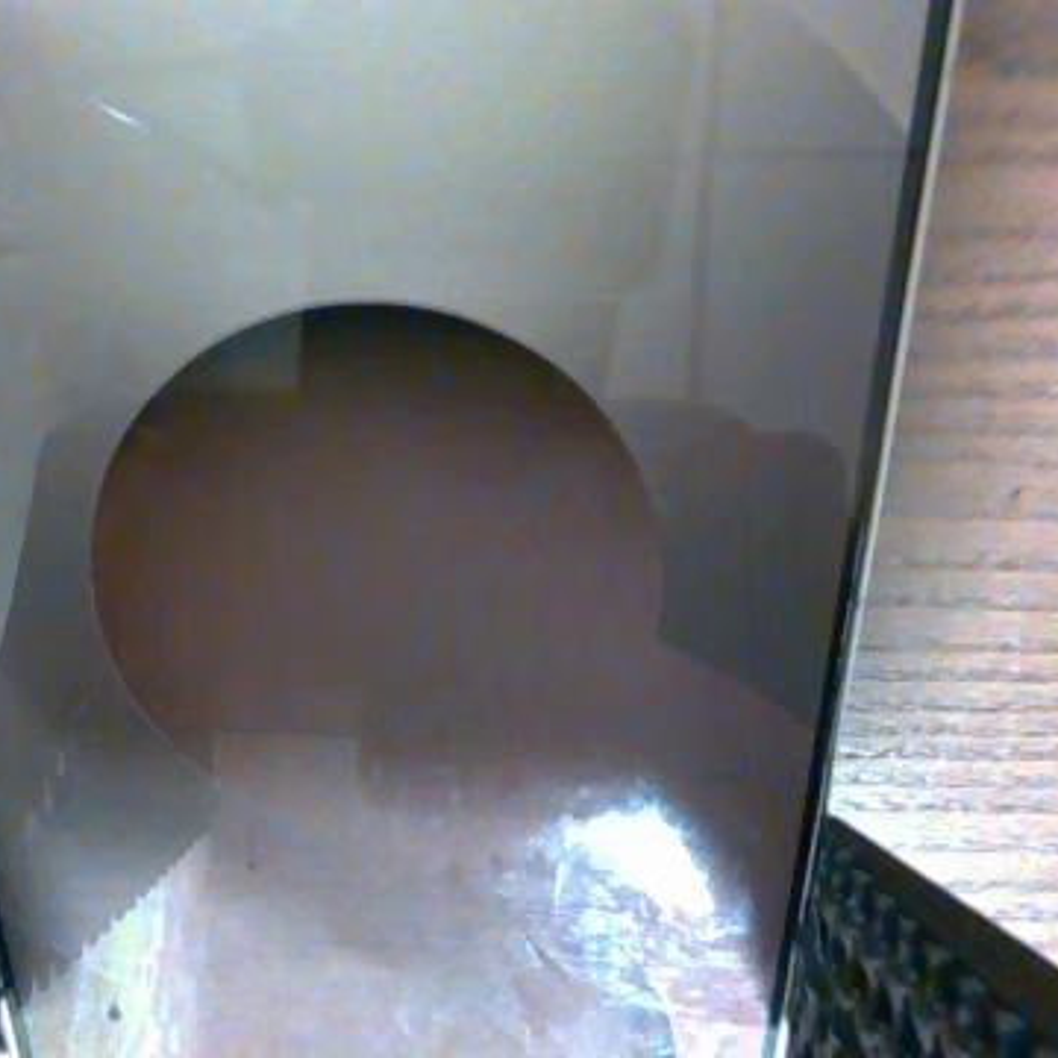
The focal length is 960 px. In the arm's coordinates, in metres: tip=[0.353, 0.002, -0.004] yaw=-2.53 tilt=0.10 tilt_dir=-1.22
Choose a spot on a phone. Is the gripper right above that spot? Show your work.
Phone: at (380, 298)
Spot straight below the gripper: (406, 868)
Error right in the image ≈ -0.002 m
Error up in the image ≈ 0.056 m
Image right, in the arm's axes = (cos(yaw), sin(yaw)) = (cos(-2.53), sin(-2.53)) = (-0.819, -0.574)
Image up, in the arm's axes = (-sin(yaw), cos(yaw)) = (0.574, -0.819)
Move = error right · image right + error up · image up = -0.002 · (-0.819, -0.574) + 0.056 · (0.574, -0.819) = (0.034, -0.045) m
Goal = tip + move = (0.353, 0.002) + (0.034, -0.045) = (0.387, -0.043) m
Length of the move = √(0.034² + (-0.045)²) = 0.056 m
Lined up (within 0.02 m)? 0.056 ≥ 0.02, so no
